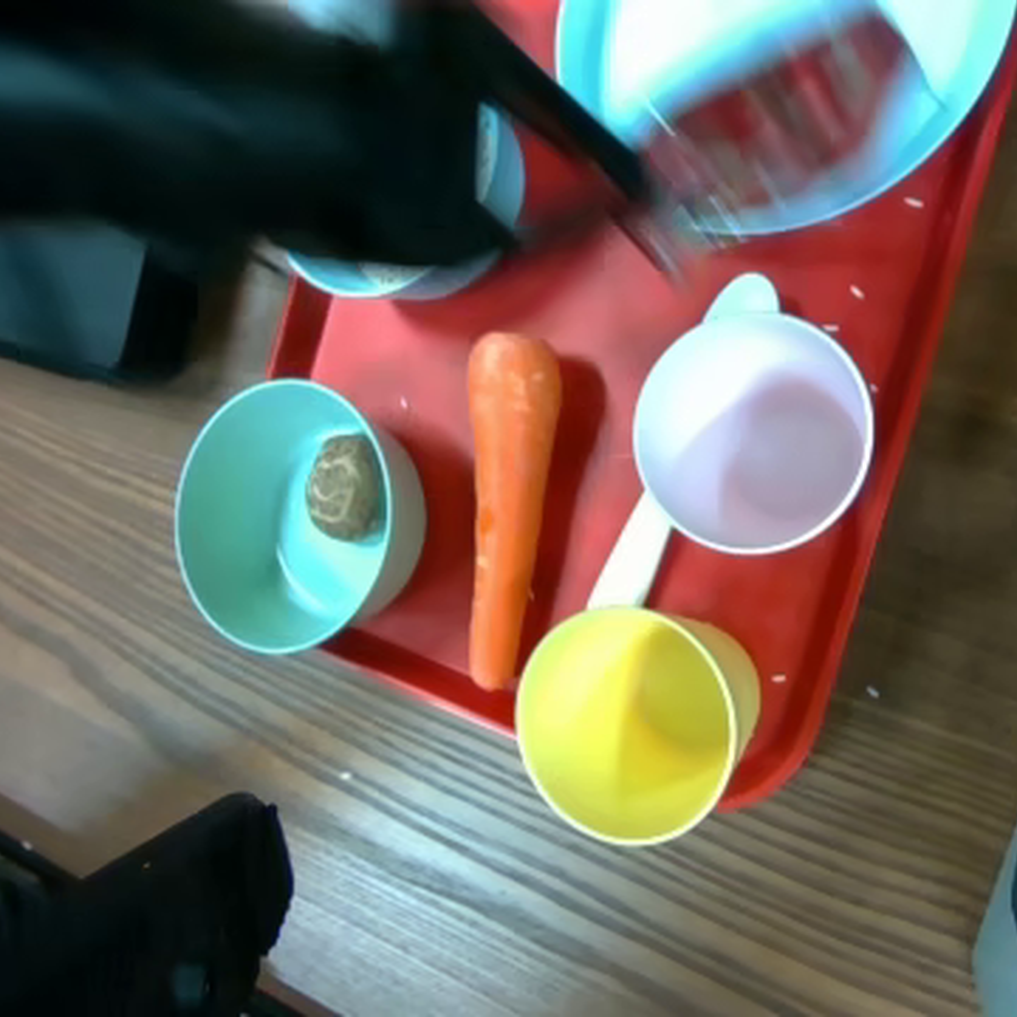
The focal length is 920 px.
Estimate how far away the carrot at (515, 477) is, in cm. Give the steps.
Physical size ≈ 14.3 cm
Edge pixels: (515, 334), (515, 673)
Size in the image = 673 - 334 = 339 px
Distance from the camera = focal length * physical size / size in the image = 920 * 14.3 / 339 = 38.8 cm
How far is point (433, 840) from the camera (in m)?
0.415
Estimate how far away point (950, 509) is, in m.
0.346
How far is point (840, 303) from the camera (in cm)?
36.2
